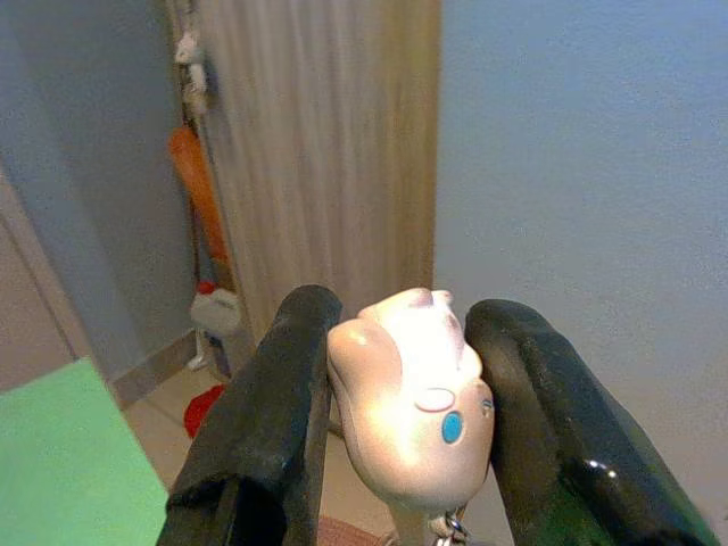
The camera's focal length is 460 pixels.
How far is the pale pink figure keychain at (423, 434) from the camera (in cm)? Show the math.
Real span ≈ 3.8 cm
Edges: (380, 302), (448, 511)
Apparent span = sqrt((448 - 380)^2 + (511 - 302)^2) = 220 px
Depth = focal length * real span / apparent span = 460 * 3.8 / 220 = 7.9 cm
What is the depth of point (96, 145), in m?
0.87
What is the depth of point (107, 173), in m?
0.90
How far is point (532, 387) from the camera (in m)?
0.07
